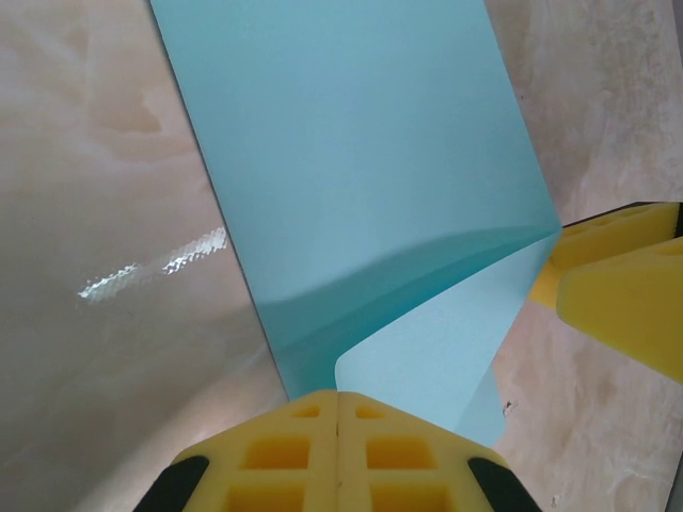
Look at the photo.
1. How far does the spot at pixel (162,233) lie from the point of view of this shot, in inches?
3.9 inches
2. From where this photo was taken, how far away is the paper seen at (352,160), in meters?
0.136 meters
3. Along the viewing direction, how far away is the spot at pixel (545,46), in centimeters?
22.9 centimeters
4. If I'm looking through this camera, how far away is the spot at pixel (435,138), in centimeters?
16.3 centimeters
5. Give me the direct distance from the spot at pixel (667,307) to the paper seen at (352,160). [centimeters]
9.1 centimeters
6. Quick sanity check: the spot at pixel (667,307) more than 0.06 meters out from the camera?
yes
